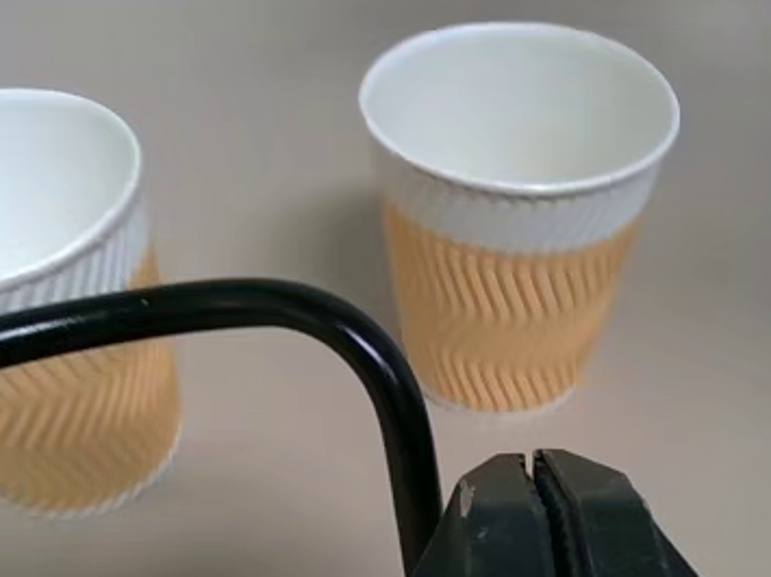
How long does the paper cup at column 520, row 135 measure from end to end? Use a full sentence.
The longest measurement of the paper cup at column 520, row 135 is around 98 millimetres.

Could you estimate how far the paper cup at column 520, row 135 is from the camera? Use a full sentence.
Measured from the camera, the paper cup at column 520, row 135 is 234 millimetres away.

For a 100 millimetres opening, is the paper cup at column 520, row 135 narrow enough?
yes

